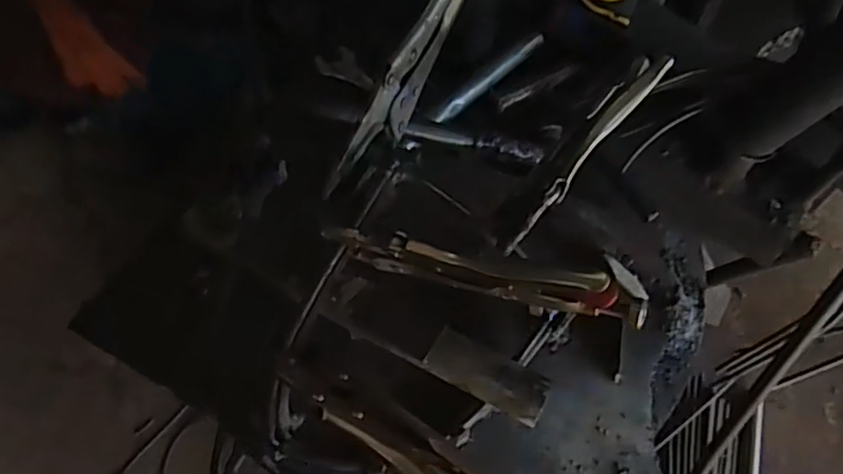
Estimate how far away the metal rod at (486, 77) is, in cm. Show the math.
Opposite edges: (433, 120), (540, 33)
Physical size ≈ 12.5 cm
Size in pixels = √((540 - 433)² + (120 - 33)²) = 138 px
Focal length ≈ 640 px
Depth = focal length · physical size / size in pixels = 640 · 12.5 / 138 = 58.0 cm
